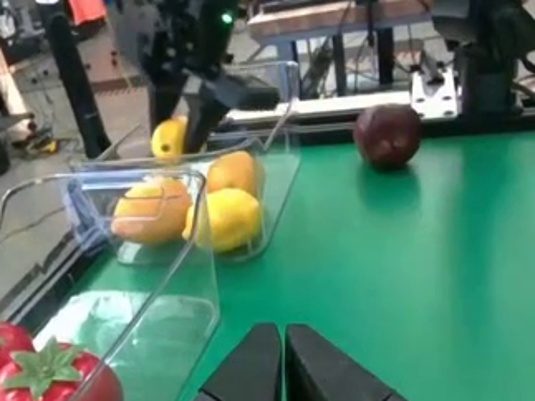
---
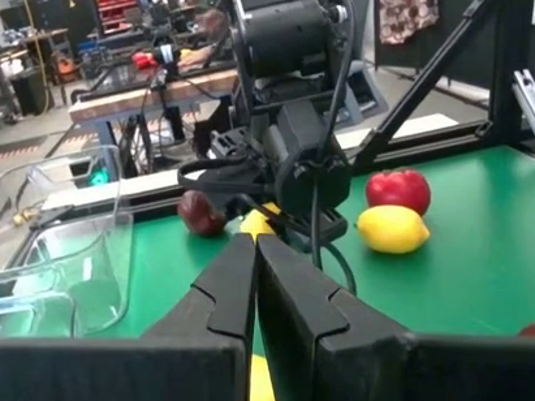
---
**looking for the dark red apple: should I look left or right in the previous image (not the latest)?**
Right

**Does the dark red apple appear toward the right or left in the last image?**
Right

